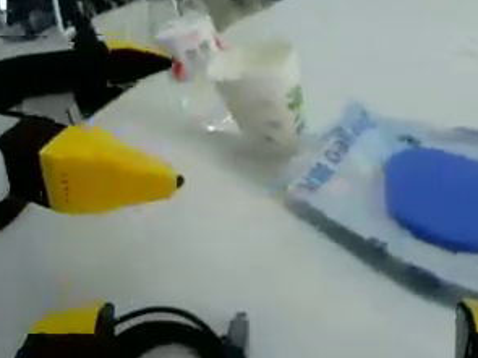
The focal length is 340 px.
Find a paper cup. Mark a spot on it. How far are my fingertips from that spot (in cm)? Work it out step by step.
Where the fingertips would meet: at (311, 298), depth ≈ 12.8 cm
Paper cup: at (255, 76), depth ≈ 23.2 cm
Forward = object depth - fingertip depth = 23.2 - 12.8 = 10.4 cm
Right of the fingertips ≈ -3.0 cm
Down from the fingertips ≈ -11.2 cm
Total distance = √(forward² + right² + down²) = √(10.4² + (-3.0)² + (-11.2)²) = 15.6 cm
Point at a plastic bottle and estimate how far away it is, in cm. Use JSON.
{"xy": [183, 31], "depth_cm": 28.2}
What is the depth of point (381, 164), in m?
0.233
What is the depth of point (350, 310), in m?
0.166
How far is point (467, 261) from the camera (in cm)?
15.3
